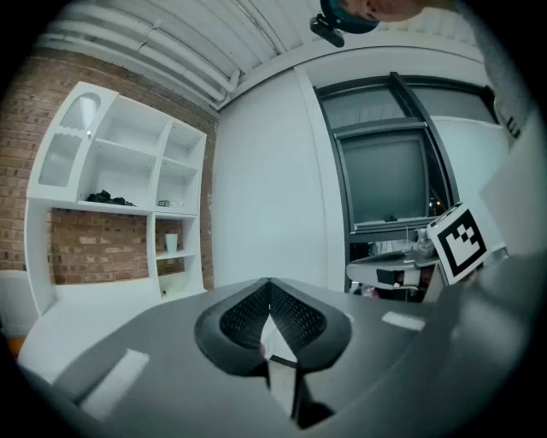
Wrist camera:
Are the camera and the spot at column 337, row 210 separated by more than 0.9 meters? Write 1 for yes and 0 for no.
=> 0
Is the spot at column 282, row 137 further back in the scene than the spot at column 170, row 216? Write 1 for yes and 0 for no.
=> 1
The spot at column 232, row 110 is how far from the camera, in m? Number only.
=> 1.242
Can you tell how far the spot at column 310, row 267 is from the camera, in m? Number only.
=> 0.738
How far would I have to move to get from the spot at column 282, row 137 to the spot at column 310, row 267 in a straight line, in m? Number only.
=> 0.932
